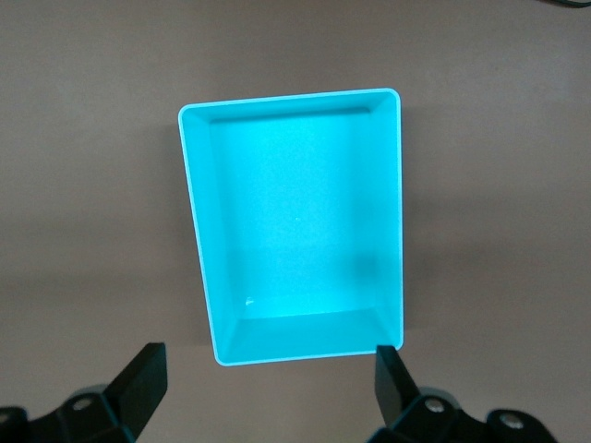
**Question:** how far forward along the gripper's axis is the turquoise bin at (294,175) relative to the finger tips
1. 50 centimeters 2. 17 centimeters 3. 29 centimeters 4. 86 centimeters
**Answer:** 3. 29 centimeters

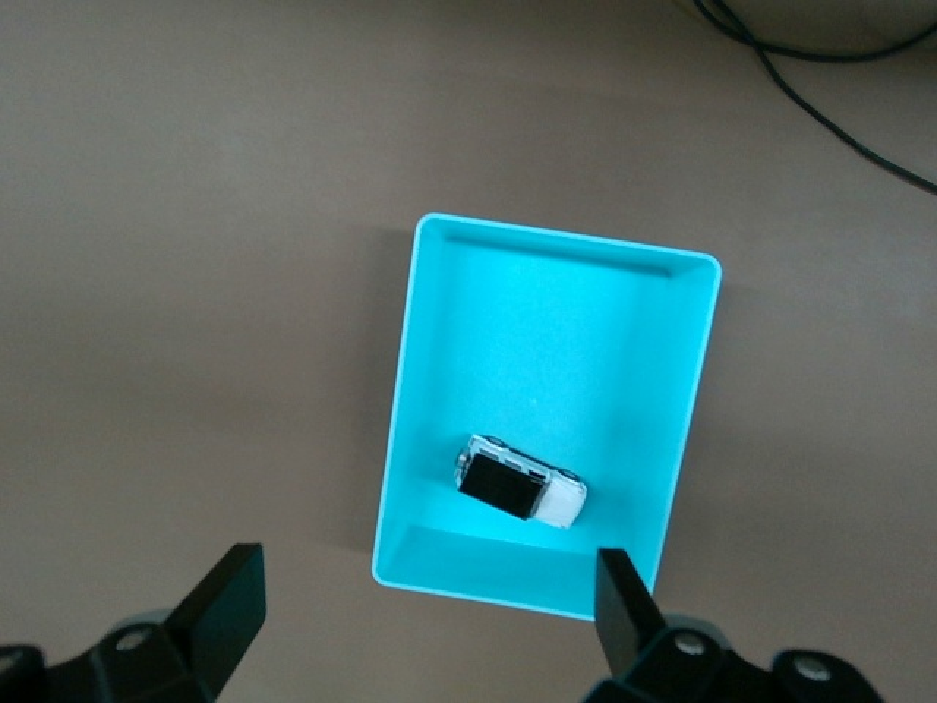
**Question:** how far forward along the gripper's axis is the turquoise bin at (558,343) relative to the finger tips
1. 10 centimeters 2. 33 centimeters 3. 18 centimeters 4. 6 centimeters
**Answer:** 2. 33 centimeters

